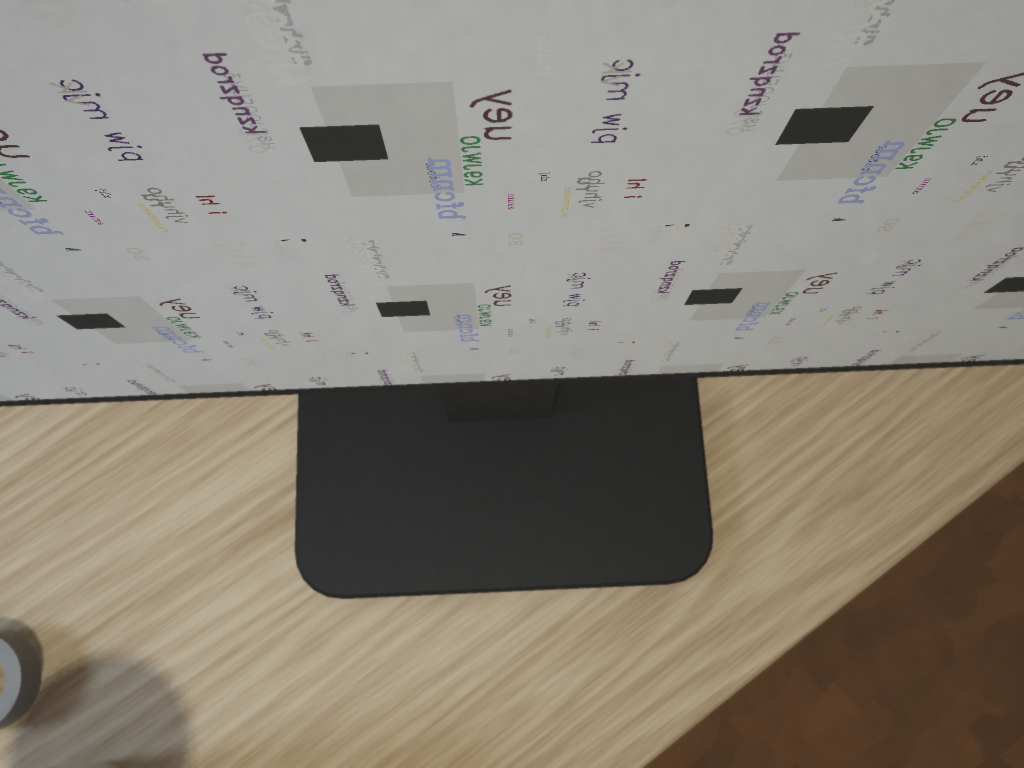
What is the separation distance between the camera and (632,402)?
46.2 cm

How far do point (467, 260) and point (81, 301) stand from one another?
0.112 metres

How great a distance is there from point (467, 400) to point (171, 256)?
21.4 cm

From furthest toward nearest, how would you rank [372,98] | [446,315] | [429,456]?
[429,456] → [446,315] → [372,98]

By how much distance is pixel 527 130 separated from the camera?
6.49 inches

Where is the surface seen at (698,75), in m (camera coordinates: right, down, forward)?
(0.033, -0.055, 0.150)

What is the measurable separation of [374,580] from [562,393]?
0.460 ft

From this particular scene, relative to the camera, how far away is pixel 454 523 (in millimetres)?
445

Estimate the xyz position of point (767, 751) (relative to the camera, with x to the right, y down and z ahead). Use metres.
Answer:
(0.368, 0.530, 1.221)

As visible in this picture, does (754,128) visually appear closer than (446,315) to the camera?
Yes

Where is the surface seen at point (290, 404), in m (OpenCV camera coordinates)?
(-0.123, 0.011, 0.472)

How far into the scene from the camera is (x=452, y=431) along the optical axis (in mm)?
458

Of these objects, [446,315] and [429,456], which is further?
[429,456]

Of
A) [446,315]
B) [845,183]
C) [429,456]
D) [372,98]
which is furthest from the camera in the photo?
[429,456]

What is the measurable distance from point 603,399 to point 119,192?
12.42 inches

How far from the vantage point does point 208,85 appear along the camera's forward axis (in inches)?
5.77

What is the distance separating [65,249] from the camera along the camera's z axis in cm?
20.7

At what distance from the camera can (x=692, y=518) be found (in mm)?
446

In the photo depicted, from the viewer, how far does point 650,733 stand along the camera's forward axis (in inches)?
16.84

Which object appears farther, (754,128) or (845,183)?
(845,183)

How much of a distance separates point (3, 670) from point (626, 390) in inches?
13.59

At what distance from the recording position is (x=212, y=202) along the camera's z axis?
187 mm

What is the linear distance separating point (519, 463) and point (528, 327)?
18.4 centimetres
